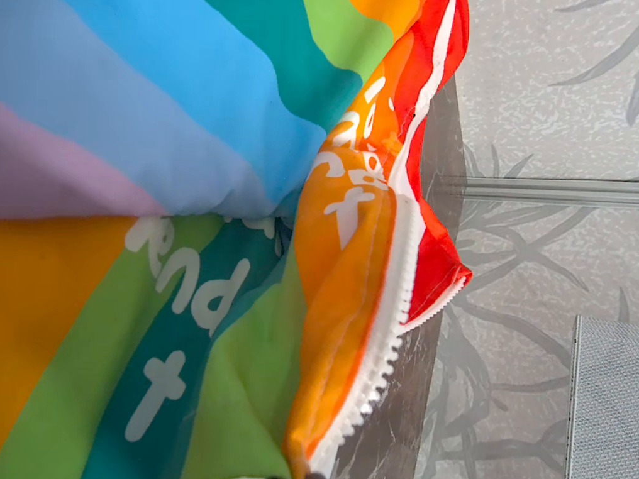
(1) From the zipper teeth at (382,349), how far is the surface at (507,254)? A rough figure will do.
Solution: ~0.82 m.
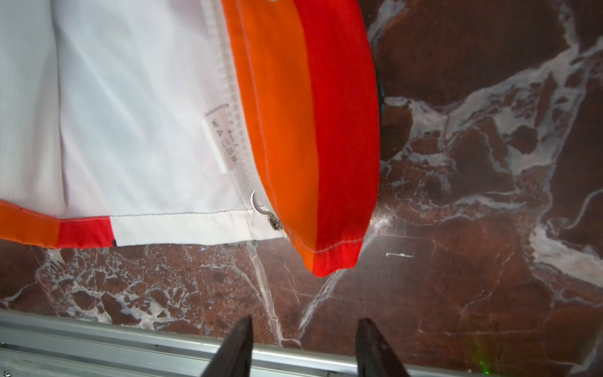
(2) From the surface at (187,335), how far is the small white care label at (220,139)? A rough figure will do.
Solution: ~0.17 m.
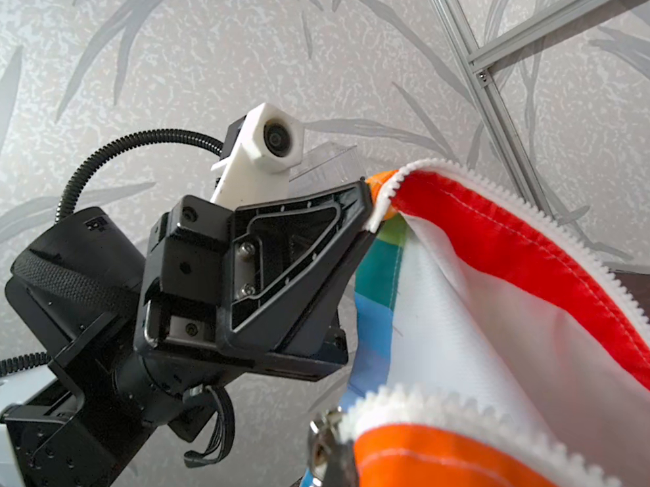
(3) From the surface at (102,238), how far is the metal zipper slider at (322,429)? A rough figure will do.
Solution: ~0.21 m.
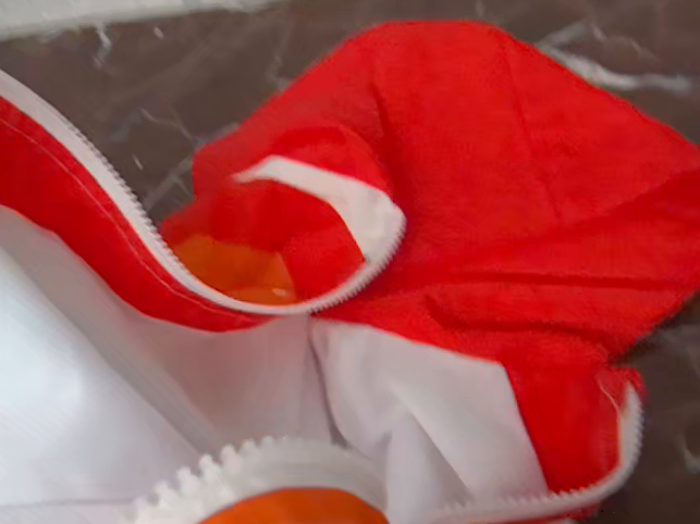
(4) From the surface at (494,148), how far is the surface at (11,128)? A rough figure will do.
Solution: ~0.27 m.
